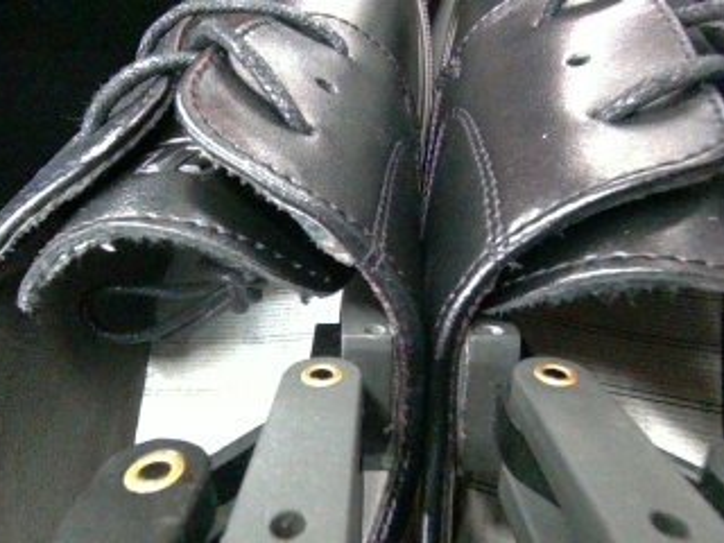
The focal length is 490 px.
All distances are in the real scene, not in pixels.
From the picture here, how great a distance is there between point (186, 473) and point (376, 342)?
0.035 metres

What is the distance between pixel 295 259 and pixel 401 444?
0.121 feet

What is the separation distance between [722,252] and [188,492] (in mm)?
80

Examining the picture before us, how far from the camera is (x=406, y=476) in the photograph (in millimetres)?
85

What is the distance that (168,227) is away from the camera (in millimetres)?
80

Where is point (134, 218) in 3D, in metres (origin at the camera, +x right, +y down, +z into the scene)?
(-0.037, -0.009, 0.081)

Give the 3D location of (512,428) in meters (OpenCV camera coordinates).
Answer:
(0.023, 0.024, 0.073)

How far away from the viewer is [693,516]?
48mm

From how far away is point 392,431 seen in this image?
0.084 meters

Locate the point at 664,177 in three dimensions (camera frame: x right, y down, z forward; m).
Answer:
(0.047, -0.015, 0.075)

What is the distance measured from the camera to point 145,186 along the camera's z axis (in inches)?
3.27

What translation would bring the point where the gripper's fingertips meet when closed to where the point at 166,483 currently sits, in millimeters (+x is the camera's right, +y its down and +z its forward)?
(-33, 18, -55)

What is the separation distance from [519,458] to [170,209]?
67 mm

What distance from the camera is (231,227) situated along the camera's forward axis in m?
0.082

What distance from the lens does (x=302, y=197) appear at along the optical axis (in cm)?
8.0

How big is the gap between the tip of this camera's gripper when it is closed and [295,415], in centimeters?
5.1

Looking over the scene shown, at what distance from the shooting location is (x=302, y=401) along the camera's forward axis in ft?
0.228

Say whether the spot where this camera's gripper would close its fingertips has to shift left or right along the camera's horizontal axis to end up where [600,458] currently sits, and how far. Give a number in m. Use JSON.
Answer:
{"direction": "right", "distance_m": 0.018}

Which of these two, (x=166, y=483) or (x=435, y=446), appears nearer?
(x=166, y=483)

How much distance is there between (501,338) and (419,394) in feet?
0.055

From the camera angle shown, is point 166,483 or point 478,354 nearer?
point 166,483

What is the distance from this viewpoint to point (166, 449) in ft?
0.203
